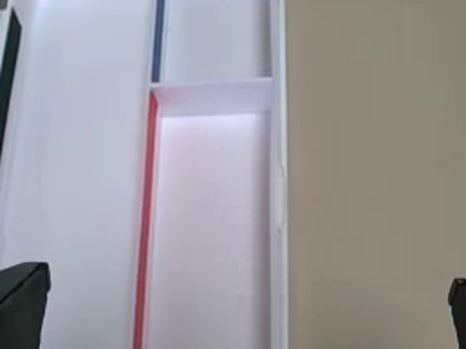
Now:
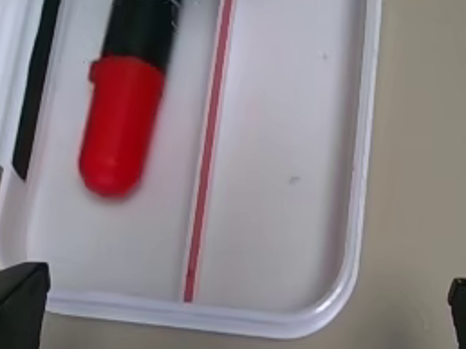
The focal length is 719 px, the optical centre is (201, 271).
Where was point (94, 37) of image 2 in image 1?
hidden
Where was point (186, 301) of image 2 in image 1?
out of view
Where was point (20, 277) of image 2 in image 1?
on the gripper
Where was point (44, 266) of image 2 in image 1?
on the gripper
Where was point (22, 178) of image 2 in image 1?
out of view
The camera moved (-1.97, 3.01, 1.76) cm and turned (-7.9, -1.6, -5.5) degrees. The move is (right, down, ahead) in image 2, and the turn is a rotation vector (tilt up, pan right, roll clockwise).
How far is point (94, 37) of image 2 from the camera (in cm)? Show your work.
In image 1: hidden, so can't triangulate
Depth ~ 18.5 cm
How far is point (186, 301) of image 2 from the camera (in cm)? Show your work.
In image 1: out of view, so can't triangulate
Depth ~ 16.8 cm
